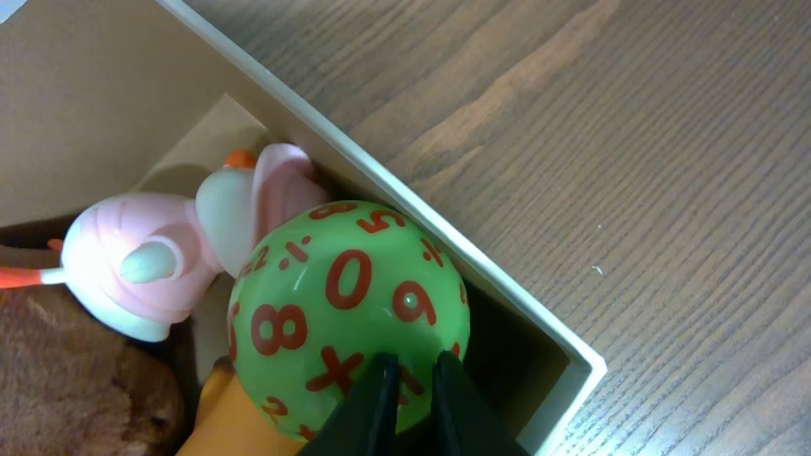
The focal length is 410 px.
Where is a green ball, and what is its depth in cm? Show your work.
Location: (350, 293)
Opposite edges: (229, 328), (467, 308)
Size in the image = sqrt((467 - 229)^2 + (328 - 308)^2) = 239 px
Actual size ≈ 5.7 cm
Depth = focal length * actual size / size in the image = 410 * 5.7 / 239 = 9.8 cm
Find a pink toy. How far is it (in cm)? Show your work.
Location: (150, 245)
Opposite edges: (134, 192), (202, 293)
Size in the image = sqrt((202 - 134)^2 + (293 - 192)^2) = 122 px
Actual size ≈ 4.3 cm
Depth = focal length * actual size / size in the image = 410 * 4.3 / 122 = 14.5 cm
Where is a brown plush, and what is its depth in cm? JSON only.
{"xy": [91, 403], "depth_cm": 12.3}
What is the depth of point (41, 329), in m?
0.123
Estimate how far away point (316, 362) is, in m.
0.088
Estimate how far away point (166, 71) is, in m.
0.170
